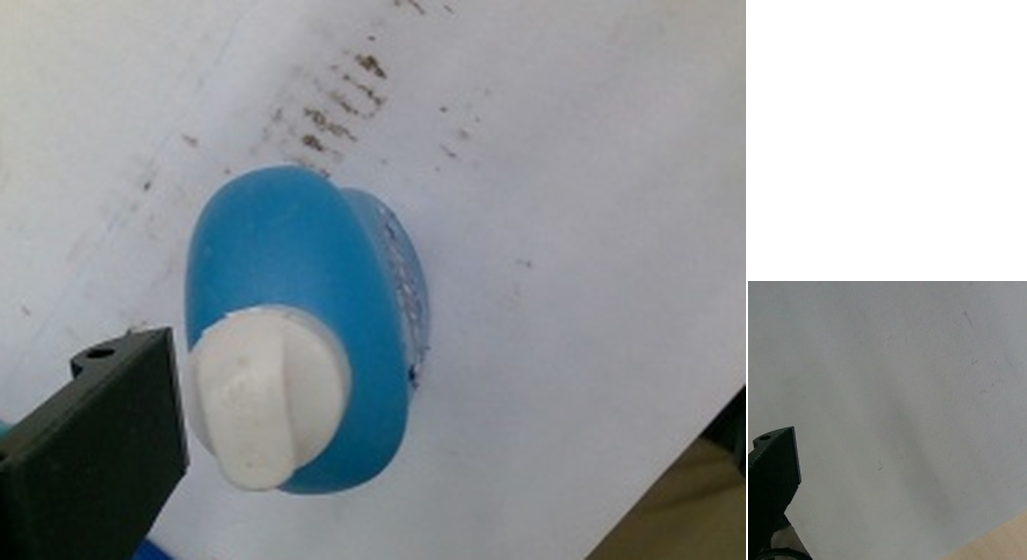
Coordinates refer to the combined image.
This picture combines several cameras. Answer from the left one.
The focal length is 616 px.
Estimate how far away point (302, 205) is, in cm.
14.3
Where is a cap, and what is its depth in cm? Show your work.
Pixel: (267, 399)
Edges: (260, 308), (285, 483)
Span in the image = √((285 − 260)² + (483 − 308)²) = 177 px
True span ≈ 3.4 cm
Distance = focal length × true span ÷ span in the image = 616 × 3.4 ÷ 177 = 11.8 cm
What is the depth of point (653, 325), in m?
0.30
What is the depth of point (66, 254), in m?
0.31
